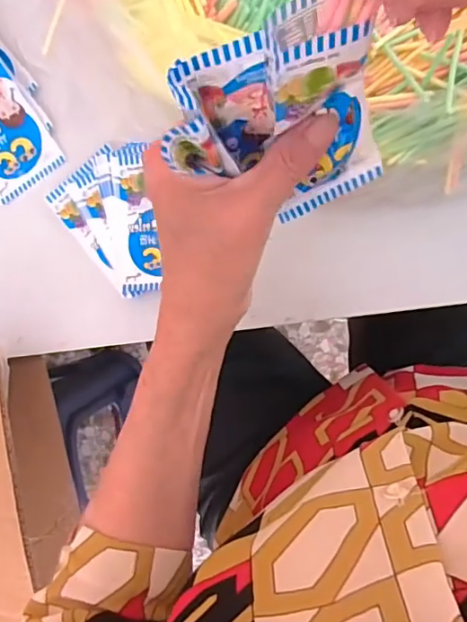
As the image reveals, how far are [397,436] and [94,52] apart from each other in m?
0.34

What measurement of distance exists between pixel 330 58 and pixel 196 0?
20.9cm

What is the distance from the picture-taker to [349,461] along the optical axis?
0.974 ft

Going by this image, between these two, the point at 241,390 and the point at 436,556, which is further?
the point at 241,390

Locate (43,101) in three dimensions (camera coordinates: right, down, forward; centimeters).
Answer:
(-15.3, -16.8, 43.3)

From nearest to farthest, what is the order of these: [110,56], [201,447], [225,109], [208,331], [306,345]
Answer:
1. [225,109]
2. [208,331]
3. [201,447]
4. [110,56]
5. [306,345]

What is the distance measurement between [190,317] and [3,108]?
0.28 metres

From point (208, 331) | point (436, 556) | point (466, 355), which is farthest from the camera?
point (466, 355)

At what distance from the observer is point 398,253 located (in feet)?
1.34

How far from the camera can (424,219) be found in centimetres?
39.9

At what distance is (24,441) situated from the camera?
577 millimetres

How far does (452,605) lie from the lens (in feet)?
0.65

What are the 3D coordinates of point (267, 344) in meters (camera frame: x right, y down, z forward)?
(0.035, 0.036, 0.567)

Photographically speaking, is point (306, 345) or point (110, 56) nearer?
point (110, 56)

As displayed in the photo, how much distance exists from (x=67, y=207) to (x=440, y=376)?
34.6 cm

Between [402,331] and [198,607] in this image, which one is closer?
[198,607]

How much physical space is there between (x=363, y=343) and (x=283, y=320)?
0.20 metres

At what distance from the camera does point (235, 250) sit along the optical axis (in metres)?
0.26

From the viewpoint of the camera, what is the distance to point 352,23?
205 millimetres

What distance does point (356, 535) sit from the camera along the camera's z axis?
24.4cm

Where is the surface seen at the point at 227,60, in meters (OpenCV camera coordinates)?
(-0.003, -0.101, 0.224)

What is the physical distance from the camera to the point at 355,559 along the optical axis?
233 mm

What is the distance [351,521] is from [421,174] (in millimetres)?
239
